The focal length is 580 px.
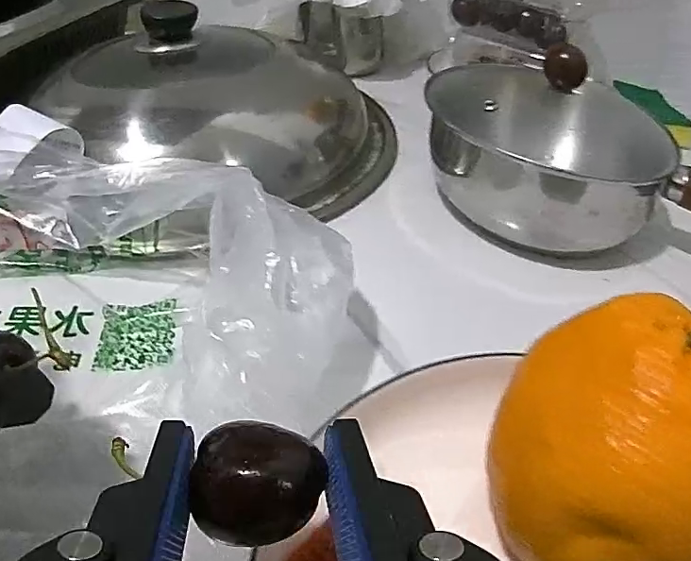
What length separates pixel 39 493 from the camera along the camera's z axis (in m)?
0.19

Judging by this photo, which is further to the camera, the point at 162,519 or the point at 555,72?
the point at 555,72

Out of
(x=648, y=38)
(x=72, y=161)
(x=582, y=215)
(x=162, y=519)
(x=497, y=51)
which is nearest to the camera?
(x=162, y=519)

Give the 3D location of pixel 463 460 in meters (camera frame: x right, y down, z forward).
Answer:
(0.046, 0.067, 0.211)

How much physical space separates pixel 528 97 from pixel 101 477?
1.020 ft

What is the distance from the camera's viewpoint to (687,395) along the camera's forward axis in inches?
5.16

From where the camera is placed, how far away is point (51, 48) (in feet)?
1.45

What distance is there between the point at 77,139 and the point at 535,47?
0.36 m

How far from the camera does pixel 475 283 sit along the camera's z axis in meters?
0.31

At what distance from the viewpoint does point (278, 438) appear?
115 millimetres

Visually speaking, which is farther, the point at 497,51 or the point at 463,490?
the point at 497,51

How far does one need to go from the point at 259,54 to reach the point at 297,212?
0.656 feet

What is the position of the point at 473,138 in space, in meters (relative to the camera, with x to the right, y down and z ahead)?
(0.070, -0.076, 0.302)

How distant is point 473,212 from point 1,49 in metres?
0.37

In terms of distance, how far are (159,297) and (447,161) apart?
18.0 cm

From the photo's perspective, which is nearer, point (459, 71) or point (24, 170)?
point (24, 170)

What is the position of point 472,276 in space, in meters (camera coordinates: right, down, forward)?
(0.070, -0.002, 0.314)

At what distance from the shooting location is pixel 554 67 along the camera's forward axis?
0.31m

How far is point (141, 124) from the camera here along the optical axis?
0.33m

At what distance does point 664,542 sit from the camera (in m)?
0.13

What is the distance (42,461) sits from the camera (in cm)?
20.2

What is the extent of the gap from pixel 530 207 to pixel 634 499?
0.664 feet

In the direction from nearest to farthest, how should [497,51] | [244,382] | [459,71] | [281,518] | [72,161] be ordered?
[281,518] < [244,382] < [72,161] < [459,71] < [497,51]
